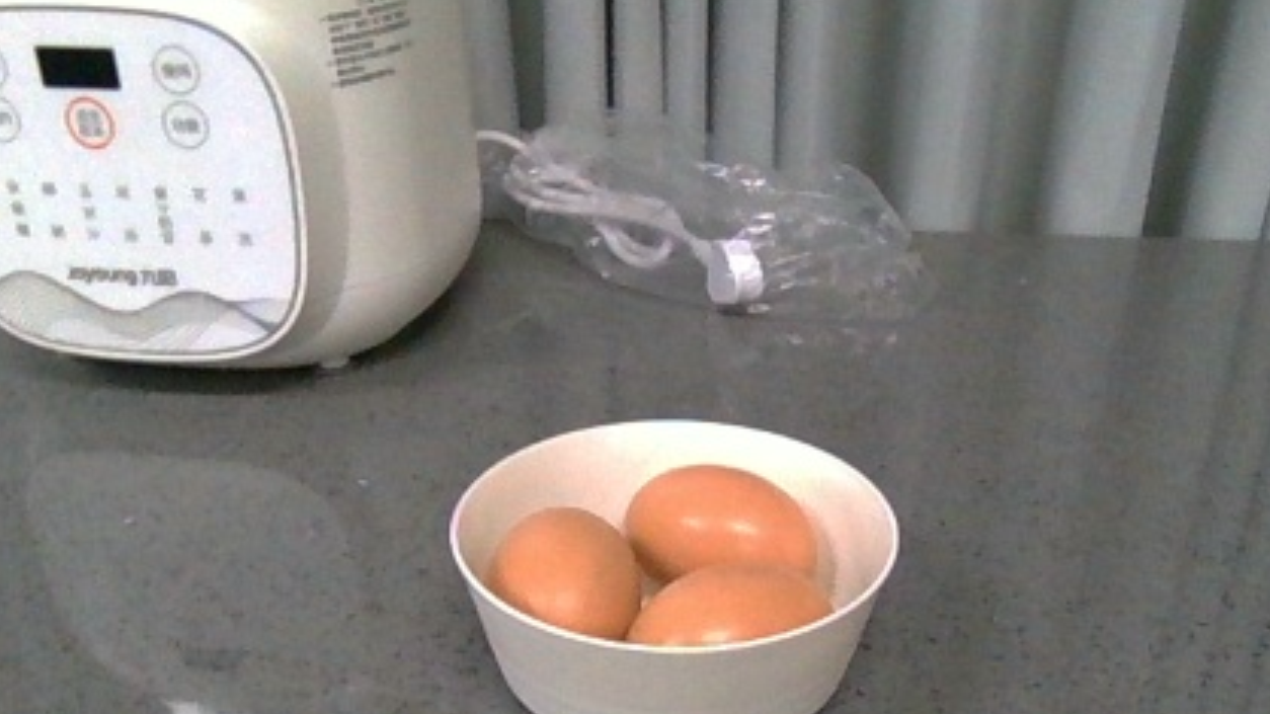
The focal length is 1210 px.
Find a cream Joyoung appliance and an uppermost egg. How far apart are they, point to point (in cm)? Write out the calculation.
Cream Joyoung appliance: at (189, 83), depth ≈ 43.1 cm
Uppermost egg: at (697, 514), depth ≈ 34.9 cm
Gap across the image ≈ 23.7 cm
Depth gap = 43.1 − 34.9 = 8.2 cm
Distance = √(gap across the image² + depth gap²) = √(23.7² + 8.2²) = 25.1 cm
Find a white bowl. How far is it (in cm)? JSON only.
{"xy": [636, 700], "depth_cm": 29.2}
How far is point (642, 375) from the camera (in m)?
0.532
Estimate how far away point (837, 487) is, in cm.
35.3
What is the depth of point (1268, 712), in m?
0.333
